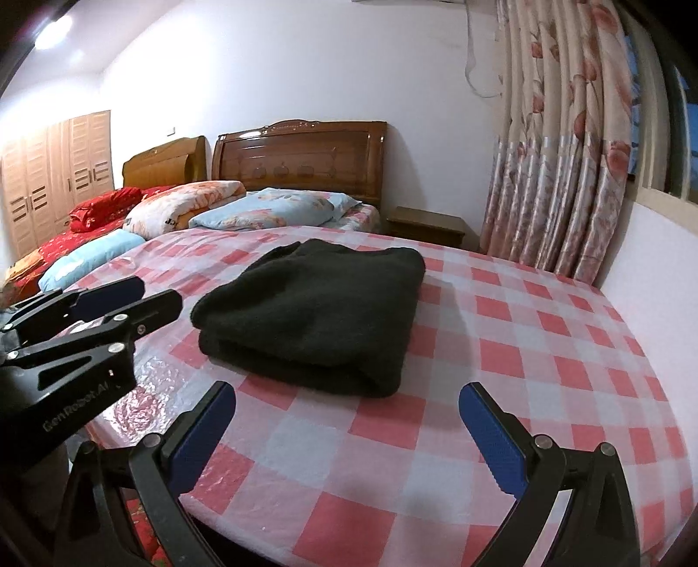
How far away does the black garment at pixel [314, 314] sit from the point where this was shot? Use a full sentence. Relative to the camera, the black garment at pixel [314, 314] sits at a depth of 23.4 centimeters.
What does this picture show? A folded dark cloth lies on a checked table covering between robotic gripper fingers, in a bedroom with wooden headboards, pillows and a curtain.
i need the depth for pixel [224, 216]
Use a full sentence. Pixel [224, 216] is at a depth of 105.5 centimeters.
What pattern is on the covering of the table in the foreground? Red and white checks
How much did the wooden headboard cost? Can't tell from the photo
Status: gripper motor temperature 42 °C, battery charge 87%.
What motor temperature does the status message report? The motor temperature is 42 °C.
